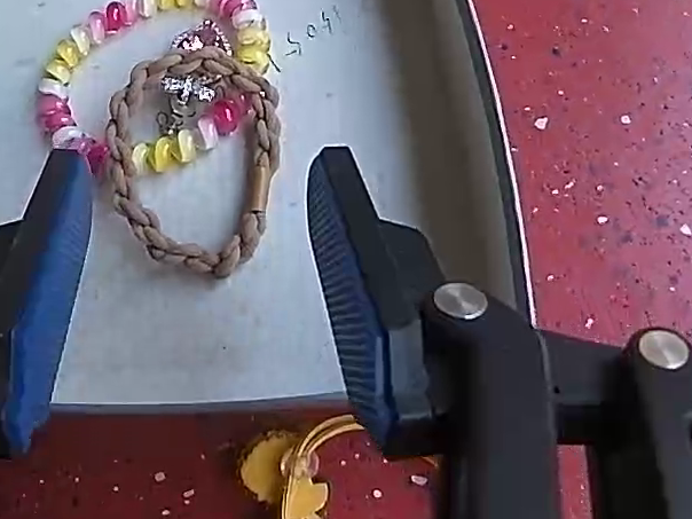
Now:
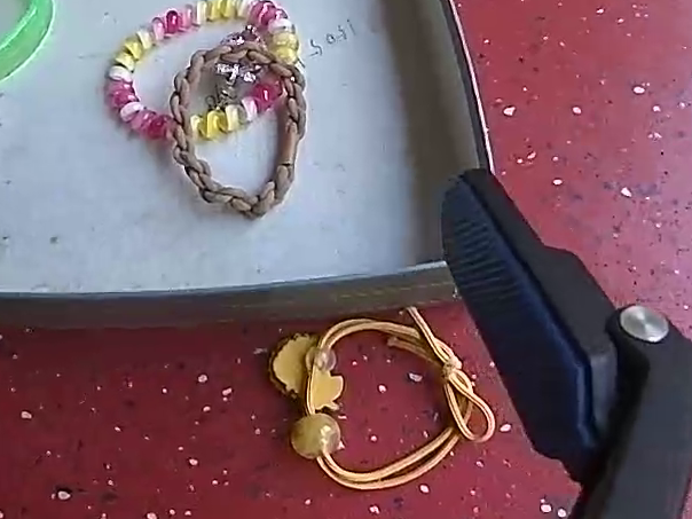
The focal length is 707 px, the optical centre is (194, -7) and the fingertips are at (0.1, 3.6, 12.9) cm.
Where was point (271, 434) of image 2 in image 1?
out of view
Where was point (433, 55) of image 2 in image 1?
[443, 50]
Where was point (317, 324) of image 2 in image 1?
[296, 418]
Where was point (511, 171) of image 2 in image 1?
[544, 207]
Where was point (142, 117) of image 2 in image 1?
[78, 146]
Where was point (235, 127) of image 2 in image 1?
[191, 157]
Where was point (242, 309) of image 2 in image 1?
[202, 396]
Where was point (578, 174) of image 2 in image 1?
[627, 208]
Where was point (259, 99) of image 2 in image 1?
[221, 119]
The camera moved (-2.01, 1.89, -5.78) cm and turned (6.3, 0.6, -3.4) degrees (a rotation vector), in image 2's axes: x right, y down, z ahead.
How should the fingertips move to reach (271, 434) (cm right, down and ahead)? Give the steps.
Same point in image 1: out of view, so can't triangulate
Depth ≈ 17.2 cm
Right of the camera ≈ 2.2 cm
Down from the camera ≈ 12.5 cm
Offset = (right, down, depth) − fingertips = (2.2, 12.5, 17.2) − (0.1, 3.6, 12.9) = (2.1, 8.9, 4.3) cm
Between the fingers? no
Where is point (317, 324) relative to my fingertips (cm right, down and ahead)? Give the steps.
Same point in image 1: (296, 418)
Lens distortion: too large to triangulate
Depth ≈ 19.2 cm
Right of the camera ≈ 3.7 cm
Down from the camera ≈ 9.9 cm
Offset = (right, down, depth) − fingertips = (3.7, 9.9, 19.2) − (0.1, 3.6, 12.9) = (3.6, 6.3, 6.3) cm
Between the fingers? no
